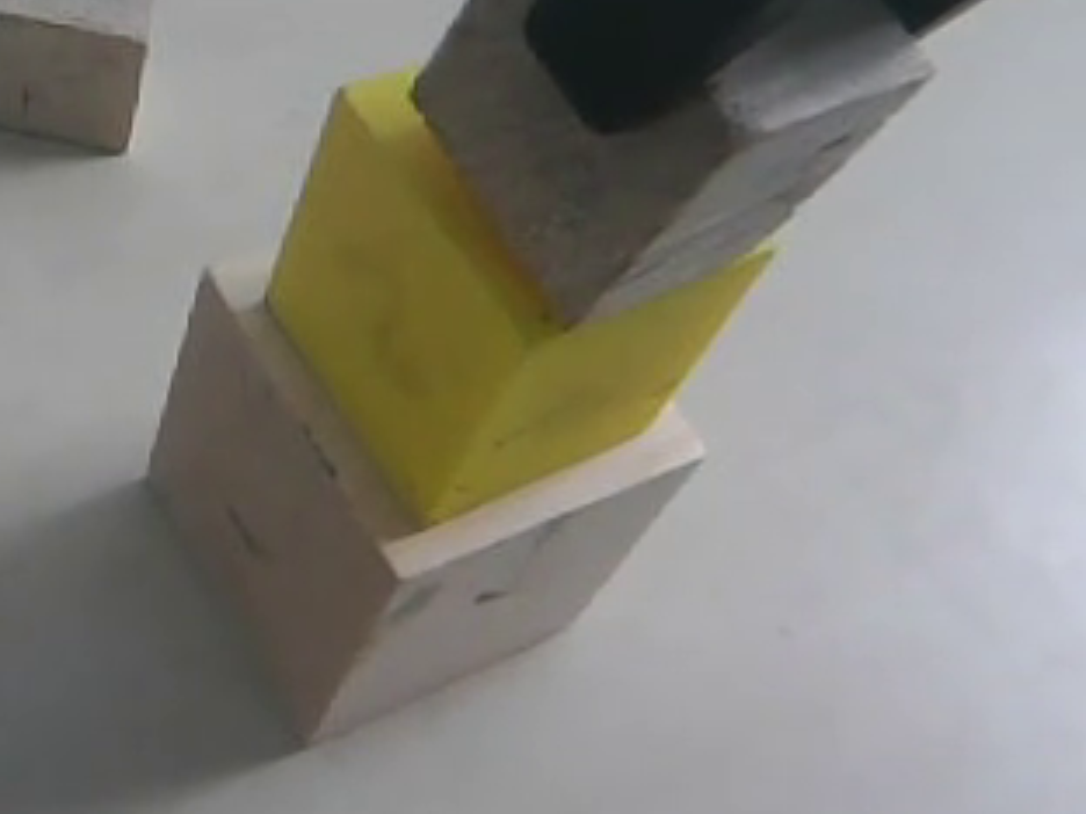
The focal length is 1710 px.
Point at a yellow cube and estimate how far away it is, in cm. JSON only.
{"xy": [405, 304], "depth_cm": 30.1}
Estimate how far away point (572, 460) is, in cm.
33.9
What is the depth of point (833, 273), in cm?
51.1
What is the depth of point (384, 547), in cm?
32.1
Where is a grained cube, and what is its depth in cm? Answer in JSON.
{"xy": [614, 217], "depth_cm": 25.9}
